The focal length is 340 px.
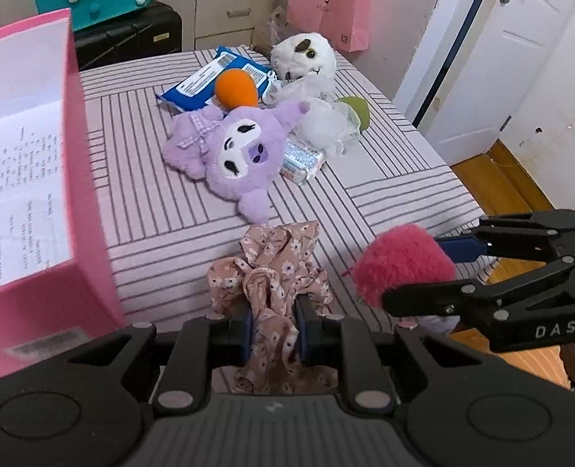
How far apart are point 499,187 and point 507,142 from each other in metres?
0.250

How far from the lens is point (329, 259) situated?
252 millimetres

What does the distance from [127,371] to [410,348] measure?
68 mm

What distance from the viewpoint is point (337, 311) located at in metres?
0.229

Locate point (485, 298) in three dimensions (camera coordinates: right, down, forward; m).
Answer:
(0.090, 0.030, 0.132)

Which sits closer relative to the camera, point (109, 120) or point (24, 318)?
point (24, 318)

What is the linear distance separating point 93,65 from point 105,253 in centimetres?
70.5

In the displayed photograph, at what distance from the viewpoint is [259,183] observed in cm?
24.5

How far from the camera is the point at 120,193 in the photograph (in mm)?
243

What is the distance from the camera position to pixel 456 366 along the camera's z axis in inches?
2.86

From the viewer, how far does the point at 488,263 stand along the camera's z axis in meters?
0.288

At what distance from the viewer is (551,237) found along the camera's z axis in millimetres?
159

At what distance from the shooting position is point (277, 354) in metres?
0.114

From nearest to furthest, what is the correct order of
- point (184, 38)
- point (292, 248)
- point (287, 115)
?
point (292, 248), point (287, 115), point (184, 38)

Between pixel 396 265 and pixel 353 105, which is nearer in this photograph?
pixel 396 265

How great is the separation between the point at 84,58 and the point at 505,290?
880mm

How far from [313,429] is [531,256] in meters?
0.200

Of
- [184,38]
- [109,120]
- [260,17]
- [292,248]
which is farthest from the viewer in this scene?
[260,17]

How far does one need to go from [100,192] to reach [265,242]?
0.168m

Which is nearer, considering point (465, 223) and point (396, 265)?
point (396, 265)

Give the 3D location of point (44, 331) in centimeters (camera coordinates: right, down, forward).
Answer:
(-11.3, 4.7, 12.2)

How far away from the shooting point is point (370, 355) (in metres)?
0.076

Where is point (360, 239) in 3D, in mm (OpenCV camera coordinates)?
(59, 5, 268)
